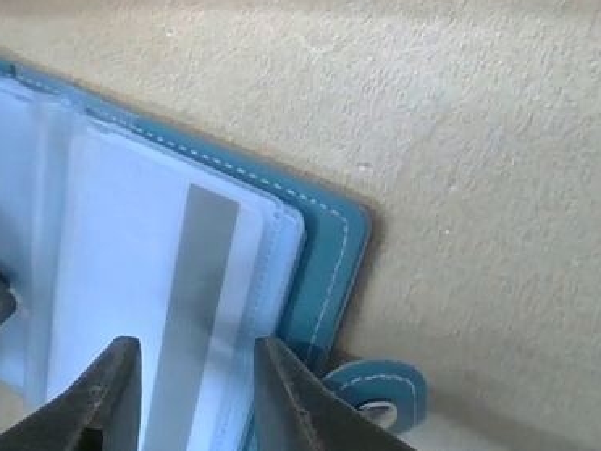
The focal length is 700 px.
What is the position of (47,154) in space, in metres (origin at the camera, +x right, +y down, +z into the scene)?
(-0.066, -0.019, 0.178)

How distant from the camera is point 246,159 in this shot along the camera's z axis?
0.501 feet

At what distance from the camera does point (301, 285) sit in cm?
15.2

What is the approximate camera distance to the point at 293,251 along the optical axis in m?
0.149

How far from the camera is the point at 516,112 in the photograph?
0.421 feet

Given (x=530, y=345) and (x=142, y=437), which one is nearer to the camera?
(x=530, y=345)

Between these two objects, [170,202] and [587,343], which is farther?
[170,202]

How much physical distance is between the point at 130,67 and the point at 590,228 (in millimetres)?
102

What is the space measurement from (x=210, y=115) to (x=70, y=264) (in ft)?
0.198

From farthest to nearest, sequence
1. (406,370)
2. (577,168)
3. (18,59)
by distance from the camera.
(18,59) > (406,370) > (577,168)

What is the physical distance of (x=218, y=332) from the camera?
164mm

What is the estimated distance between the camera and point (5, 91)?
0.176m

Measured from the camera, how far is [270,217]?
150 millimetres

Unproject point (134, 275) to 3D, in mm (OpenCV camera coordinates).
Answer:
(-42, 13, 172)

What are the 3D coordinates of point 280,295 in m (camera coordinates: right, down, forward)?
(-0.005, 0.015, 0.153)

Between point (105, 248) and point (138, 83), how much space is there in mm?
43

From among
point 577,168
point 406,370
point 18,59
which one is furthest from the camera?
point 18,59

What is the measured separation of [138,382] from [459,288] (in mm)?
65

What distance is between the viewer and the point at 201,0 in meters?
0.149

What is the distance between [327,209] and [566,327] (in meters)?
0.050

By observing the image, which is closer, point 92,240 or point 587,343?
point 587,343

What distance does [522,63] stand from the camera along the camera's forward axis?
0.126 m

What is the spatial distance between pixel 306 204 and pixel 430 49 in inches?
1.51
